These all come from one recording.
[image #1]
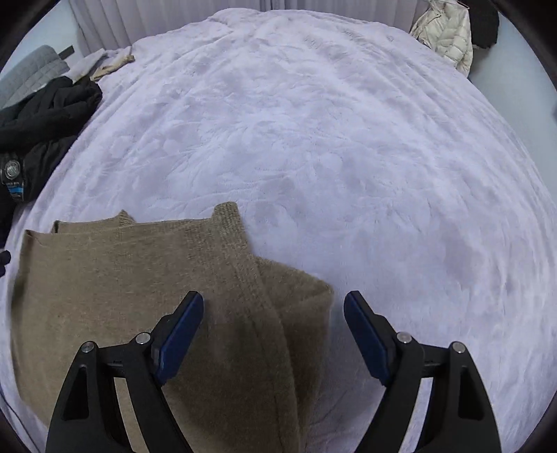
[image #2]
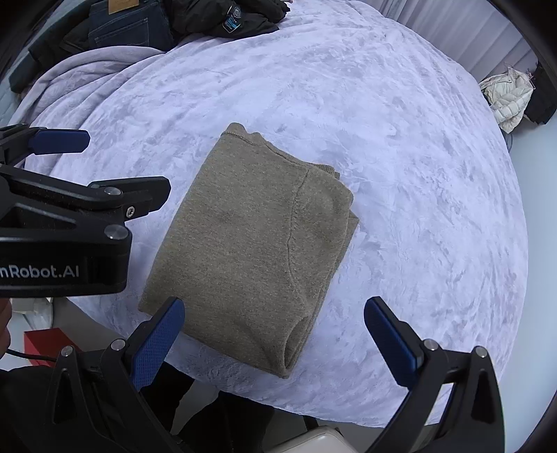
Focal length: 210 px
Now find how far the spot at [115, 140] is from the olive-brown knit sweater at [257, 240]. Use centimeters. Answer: About 30.4 centimetres
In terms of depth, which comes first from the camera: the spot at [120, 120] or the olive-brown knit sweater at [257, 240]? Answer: The olive-brown knit sweater at [257, 240]
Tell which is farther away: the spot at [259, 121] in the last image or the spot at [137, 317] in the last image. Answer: The spot at [259, 121] in the last image
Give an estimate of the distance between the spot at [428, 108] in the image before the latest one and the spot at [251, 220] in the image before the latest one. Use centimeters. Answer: About 31.0 centimetres
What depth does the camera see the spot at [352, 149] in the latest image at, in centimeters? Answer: About 28.6 centimetres
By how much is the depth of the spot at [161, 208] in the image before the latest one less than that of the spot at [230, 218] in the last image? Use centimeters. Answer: 3.6 centimetres
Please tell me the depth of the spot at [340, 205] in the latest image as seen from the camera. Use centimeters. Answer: About 22.5 centimetres
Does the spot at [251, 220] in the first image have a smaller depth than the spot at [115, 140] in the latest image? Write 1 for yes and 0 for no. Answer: 1
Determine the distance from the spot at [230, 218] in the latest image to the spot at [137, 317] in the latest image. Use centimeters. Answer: About 17.1 centimetres
